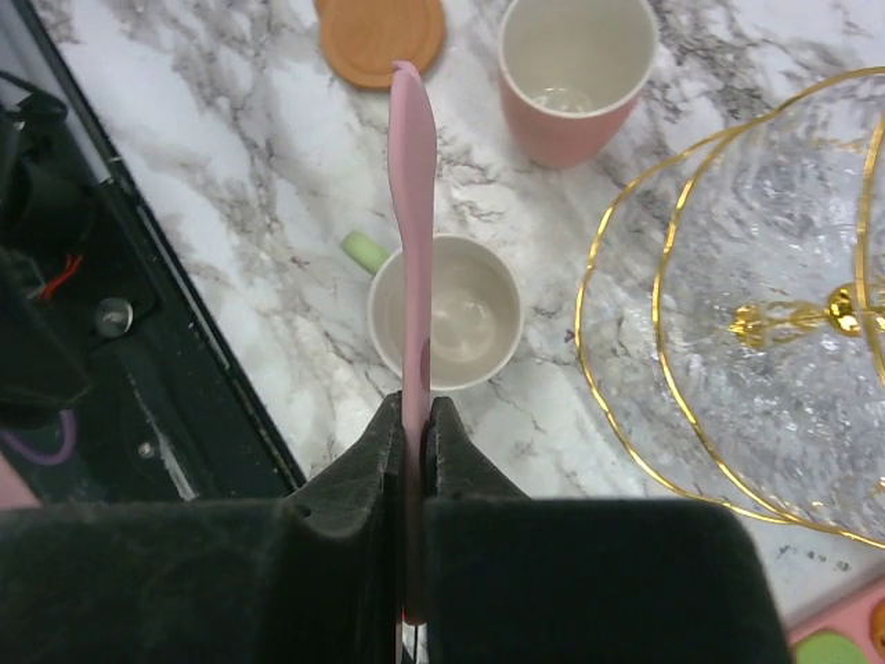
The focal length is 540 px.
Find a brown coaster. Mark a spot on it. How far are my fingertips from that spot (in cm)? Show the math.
Where the fingertips would meet: pixel (425, 407), depth ≈ 14.9 cm
Brown coaster: pixel (383, 35), depth ≈ 38.2 cm
Forward = object depth - fingertip depth = 38.2 - 14.9 = 23.3 cm
Right of the fingertips ≈ -3.9 cm
Down from the fingertips ≈ -23.3 cm
Distance = sqrt(forward^2 + right^2 + down^2) = sqrt(23.3^2 + (-3.9)^2 + (-23.3)^2) = 33.2 cm
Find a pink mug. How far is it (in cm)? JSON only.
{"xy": [574, 69], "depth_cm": 35.2}
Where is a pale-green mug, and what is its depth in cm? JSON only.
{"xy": [477, 311], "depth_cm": 37.0}
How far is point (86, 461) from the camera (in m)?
0.398
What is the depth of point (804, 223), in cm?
32.6
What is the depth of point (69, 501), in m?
0.398
